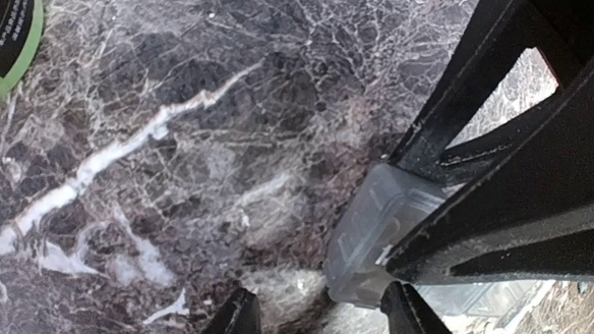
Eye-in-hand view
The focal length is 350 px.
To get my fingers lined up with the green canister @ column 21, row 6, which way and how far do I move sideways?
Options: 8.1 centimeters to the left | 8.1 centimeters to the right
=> 8.1 centimeters to the left
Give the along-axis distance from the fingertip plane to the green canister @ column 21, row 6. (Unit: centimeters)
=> 1.0 centimeters
